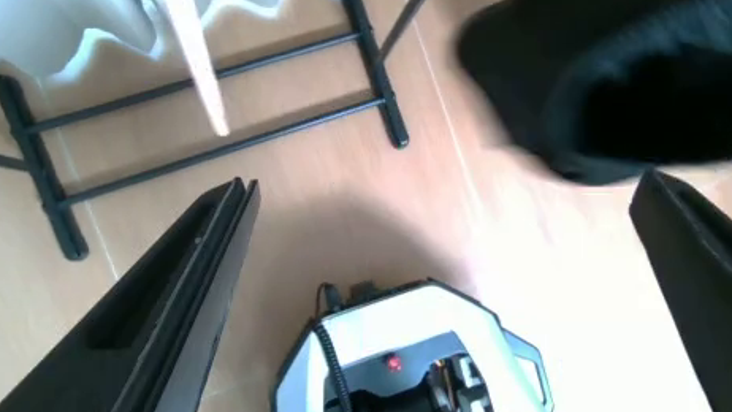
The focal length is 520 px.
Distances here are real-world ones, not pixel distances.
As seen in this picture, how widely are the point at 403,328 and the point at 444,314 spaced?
0.086 meters

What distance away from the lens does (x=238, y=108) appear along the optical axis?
1.209 metres

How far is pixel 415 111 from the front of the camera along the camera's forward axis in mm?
1273

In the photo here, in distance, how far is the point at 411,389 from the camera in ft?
3.428

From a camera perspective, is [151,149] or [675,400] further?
[675,400]

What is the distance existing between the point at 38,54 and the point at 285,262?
2.088 feet

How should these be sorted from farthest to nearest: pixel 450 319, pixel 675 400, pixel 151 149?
pixel 675 400, pixel 151 149, pixel 450 319

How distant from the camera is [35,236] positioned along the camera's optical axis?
1.138m

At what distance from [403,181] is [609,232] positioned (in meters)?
0.589

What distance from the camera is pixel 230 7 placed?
3.978ft

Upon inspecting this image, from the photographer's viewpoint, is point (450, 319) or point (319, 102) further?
point (319, 102)

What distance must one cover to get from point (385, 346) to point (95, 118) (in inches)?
31.22

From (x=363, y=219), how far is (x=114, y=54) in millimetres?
658

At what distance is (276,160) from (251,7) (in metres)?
0.360

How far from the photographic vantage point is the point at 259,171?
1.212 meters

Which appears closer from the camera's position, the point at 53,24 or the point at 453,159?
the point at 53,24

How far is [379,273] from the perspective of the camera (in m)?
1.250

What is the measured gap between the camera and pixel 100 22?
105.5 cm

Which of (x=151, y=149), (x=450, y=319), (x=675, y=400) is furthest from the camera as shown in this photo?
(x=675, y=400)

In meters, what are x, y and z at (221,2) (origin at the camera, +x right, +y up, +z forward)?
(-0.325, 0.460, 1.196)

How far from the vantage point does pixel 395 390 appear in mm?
993

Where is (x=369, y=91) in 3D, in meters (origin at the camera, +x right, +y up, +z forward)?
(0.012, 0.278, 1.256)

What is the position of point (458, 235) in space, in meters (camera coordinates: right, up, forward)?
(0.234, -0.074, 1.283)
